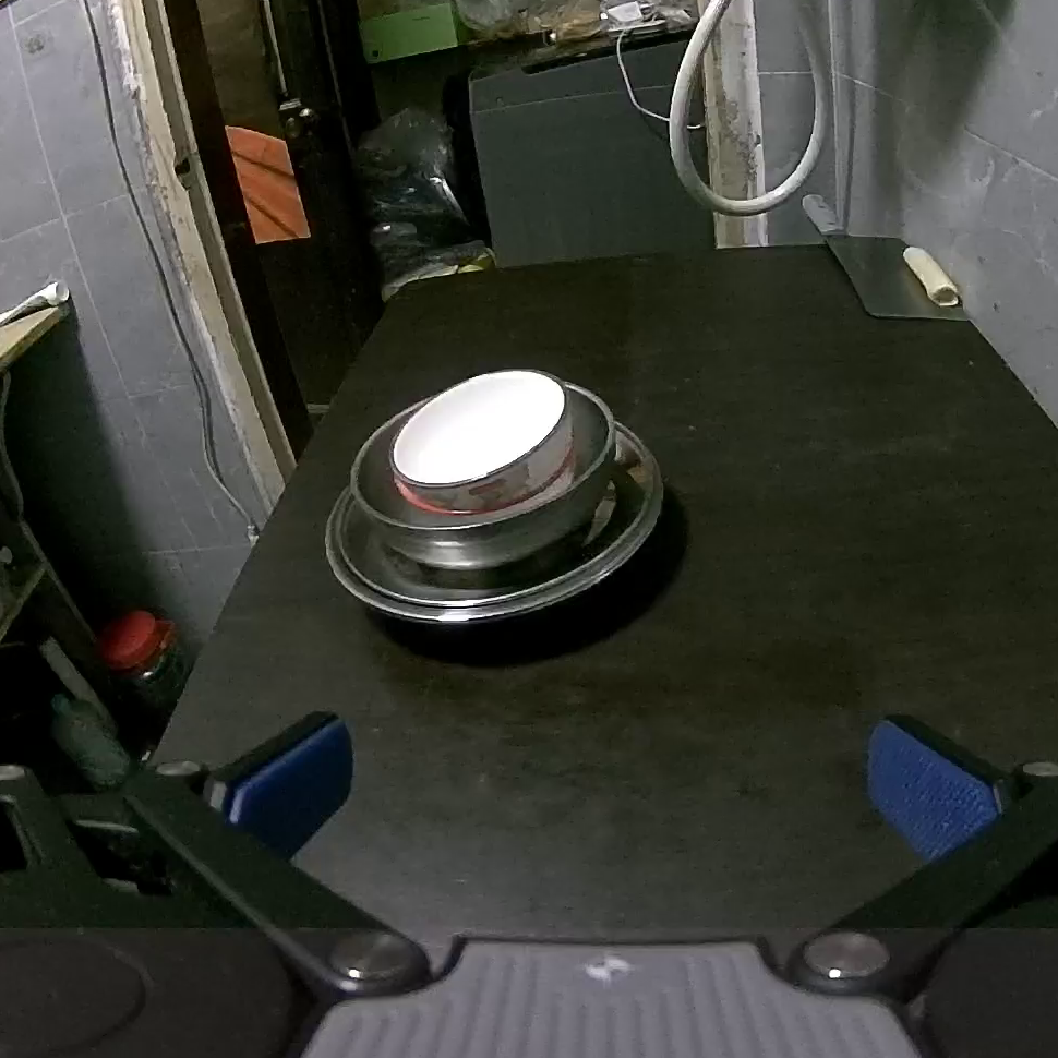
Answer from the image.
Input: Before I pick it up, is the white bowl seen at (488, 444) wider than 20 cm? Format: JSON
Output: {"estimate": false}
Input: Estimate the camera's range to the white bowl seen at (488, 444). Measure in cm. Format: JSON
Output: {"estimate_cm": 35.6}
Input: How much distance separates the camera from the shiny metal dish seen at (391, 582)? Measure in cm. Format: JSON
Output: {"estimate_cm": 35.4}
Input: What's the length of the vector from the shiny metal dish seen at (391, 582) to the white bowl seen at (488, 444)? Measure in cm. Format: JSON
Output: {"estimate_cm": 7.6}
